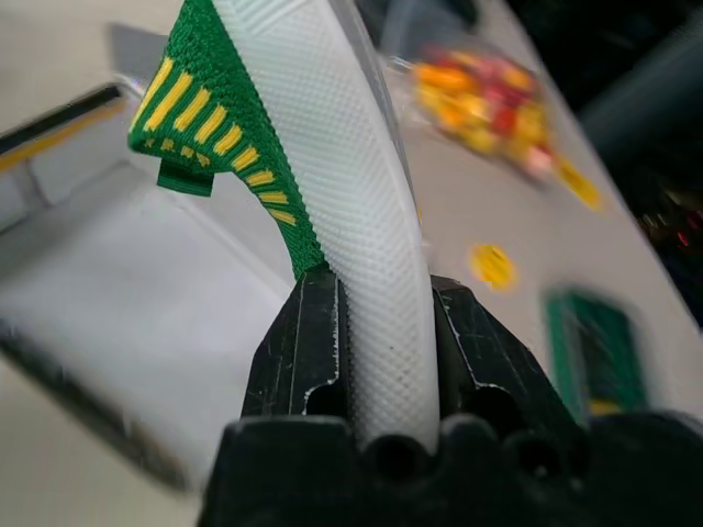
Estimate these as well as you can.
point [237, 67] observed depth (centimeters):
7.9
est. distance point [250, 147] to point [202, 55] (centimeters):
1.9
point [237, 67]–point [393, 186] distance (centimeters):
3.7
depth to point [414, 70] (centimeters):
44.3
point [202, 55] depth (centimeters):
8.4
